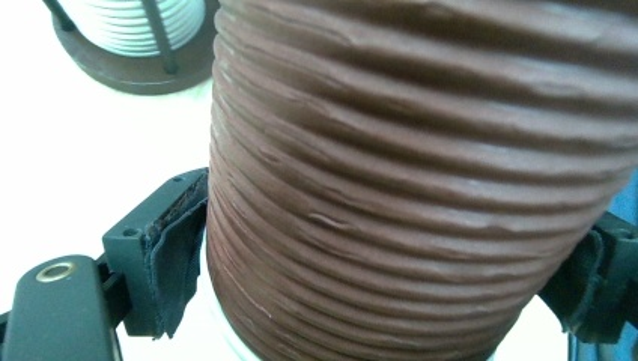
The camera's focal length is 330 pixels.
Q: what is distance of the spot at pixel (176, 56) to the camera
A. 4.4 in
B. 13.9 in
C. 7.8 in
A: C
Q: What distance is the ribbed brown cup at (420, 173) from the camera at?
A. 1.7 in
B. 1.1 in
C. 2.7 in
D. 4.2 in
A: A
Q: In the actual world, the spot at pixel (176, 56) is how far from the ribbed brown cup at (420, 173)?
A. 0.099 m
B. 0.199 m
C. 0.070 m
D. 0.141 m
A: B
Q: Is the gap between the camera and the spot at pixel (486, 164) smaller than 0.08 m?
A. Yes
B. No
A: A
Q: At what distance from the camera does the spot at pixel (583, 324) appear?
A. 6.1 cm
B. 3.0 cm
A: A
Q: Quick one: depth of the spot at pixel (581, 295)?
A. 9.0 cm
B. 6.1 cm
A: B
